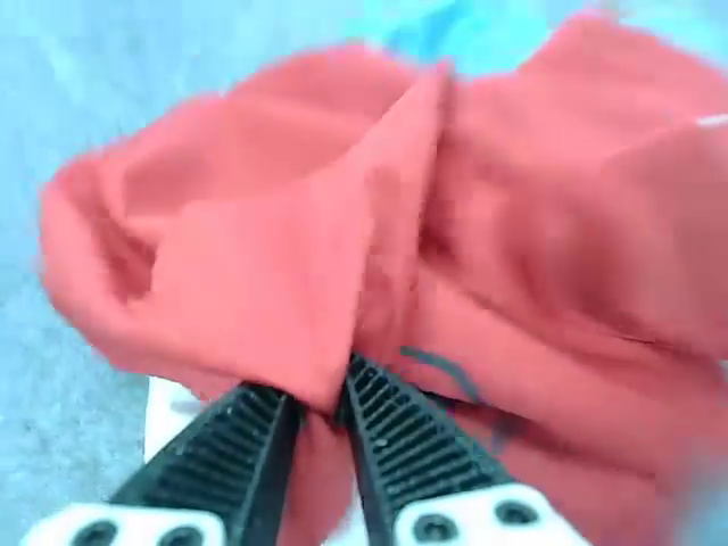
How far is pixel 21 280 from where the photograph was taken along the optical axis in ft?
0.78

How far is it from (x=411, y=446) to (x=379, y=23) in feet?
0.66

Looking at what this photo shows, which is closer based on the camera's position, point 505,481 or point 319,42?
point 505,481

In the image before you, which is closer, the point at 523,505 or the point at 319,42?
the point at 523,505

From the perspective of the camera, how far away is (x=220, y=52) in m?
0.24

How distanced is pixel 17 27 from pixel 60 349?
156 millimetres

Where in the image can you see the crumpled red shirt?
[263, 250]

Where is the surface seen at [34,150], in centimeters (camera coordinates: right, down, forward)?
(-14.7, -5.5, 24.2)

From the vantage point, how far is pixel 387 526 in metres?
0.07

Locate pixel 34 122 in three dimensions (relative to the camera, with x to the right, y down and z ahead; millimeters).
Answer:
(-148, -69, 243)

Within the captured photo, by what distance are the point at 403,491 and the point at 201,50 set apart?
22.2 cm

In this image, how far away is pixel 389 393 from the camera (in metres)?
0.10

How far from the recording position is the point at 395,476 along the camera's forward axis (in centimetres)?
8.4

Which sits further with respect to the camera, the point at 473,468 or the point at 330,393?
the point at 330,393

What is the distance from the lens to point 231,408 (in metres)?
0.10

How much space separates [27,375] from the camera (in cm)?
23.2

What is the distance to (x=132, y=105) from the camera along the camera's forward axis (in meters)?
0.24

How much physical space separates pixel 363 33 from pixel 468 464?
203 mm
